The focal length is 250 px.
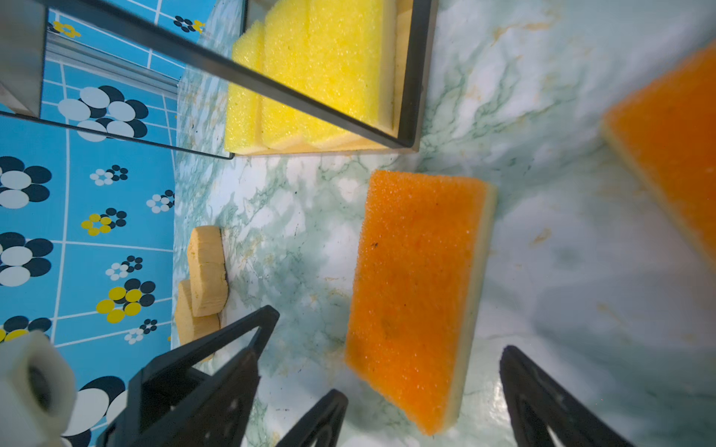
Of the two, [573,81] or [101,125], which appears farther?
[101,125]

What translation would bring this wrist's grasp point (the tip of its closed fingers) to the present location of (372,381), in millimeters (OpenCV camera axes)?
(-2, 37, 48)

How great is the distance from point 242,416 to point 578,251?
0.457 feet

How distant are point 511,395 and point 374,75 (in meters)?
0.152

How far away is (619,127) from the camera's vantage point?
0.081 m

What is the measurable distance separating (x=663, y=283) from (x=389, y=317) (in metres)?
0.109

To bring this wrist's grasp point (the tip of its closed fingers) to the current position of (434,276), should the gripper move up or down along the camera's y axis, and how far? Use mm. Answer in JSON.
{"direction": "up", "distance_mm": 24}

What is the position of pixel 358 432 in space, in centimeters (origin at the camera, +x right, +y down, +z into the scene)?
(-1.4, 14.3, 17.6)

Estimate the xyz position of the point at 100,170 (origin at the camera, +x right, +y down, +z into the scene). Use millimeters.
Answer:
(-655, -102, 587)

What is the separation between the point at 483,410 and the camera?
0.122 m

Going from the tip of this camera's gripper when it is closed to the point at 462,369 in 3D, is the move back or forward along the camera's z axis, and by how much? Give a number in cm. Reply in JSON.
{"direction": "forward", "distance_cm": 2.6}

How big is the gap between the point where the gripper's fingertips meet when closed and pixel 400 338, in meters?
0.040

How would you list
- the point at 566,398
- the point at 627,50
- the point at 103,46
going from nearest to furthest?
the point at 566,398 < the point at 627,50 < the point at 103,46

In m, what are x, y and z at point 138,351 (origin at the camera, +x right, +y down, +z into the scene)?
(-0.572, 0.298, 0.594)

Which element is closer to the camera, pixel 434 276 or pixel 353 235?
pixel 434 276

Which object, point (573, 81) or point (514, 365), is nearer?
point (514, 365)

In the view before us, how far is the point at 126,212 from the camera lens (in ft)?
2.001

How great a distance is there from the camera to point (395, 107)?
0.151 m

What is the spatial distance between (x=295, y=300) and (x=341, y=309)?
0.066m

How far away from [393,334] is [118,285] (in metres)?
0.771

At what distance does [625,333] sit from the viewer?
3.59 inches

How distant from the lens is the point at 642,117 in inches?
3.03

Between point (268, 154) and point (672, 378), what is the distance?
305mm

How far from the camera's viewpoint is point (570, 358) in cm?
10.1

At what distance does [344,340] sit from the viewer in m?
0.189

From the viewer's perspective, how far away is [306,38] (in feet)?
0.608

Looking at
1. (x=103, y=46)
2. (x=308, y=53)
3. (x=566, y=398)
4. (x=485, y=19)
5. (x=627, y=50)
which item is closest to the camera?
(x=566, y=398)
